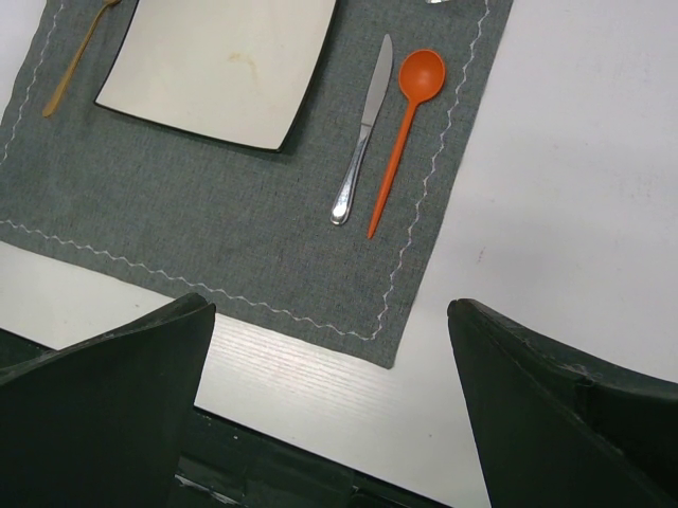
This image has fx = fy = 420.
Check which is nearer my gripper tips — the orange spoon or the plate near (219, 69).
The orange spoon.
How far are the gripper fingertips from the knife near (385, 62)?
About 12.3 in.
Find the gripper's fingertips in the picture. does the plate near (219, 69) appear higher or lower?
Higher.
